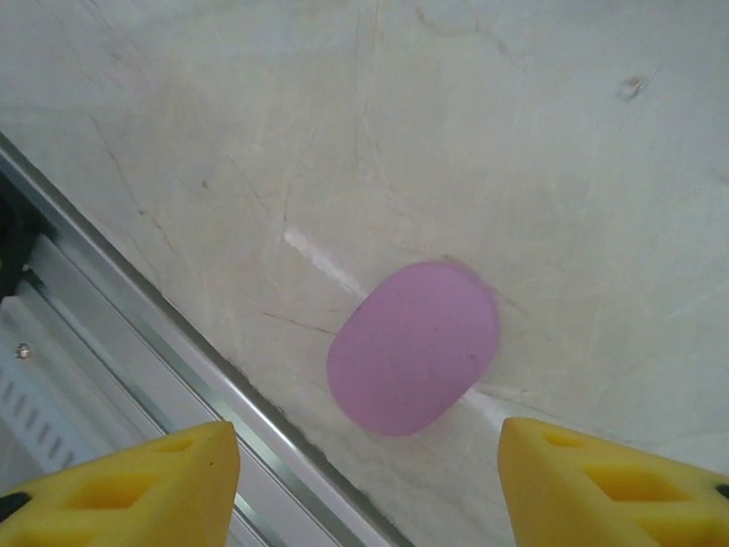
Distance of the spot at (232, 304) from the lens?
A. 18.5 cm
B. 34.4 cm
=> A.
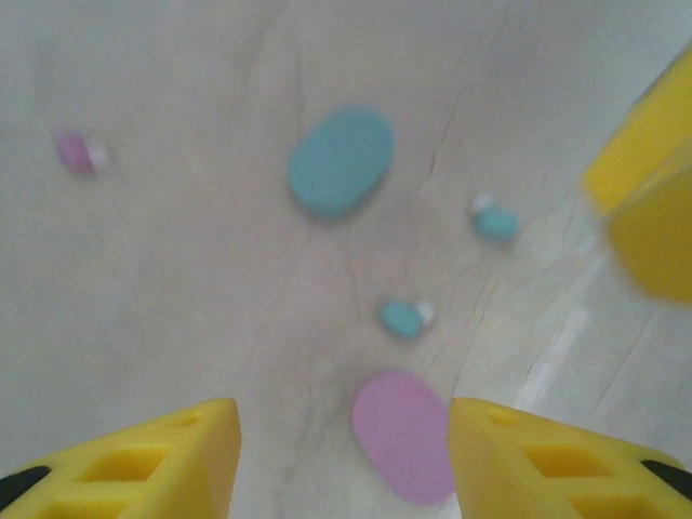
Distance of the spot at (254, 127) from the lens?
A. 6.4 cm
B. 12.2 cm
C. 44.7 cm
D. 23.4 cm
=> D.
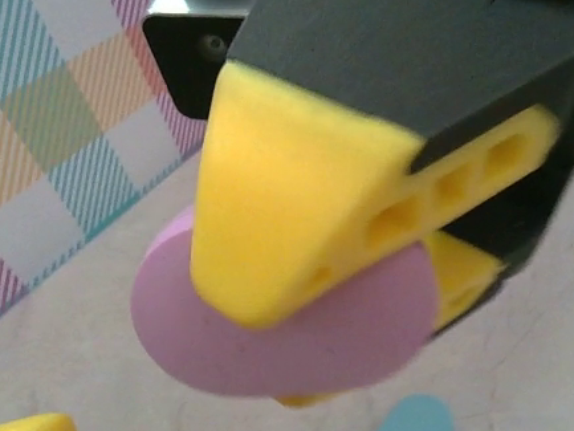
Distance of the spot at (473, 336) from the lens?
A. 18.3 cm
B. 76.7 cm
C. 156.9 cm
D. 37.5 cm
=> D.
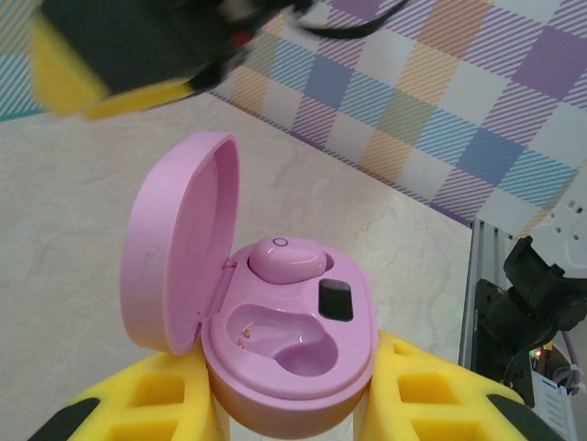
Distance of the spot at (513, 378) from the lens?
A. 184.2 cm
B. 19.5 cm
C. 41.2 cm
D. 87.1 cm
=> C.
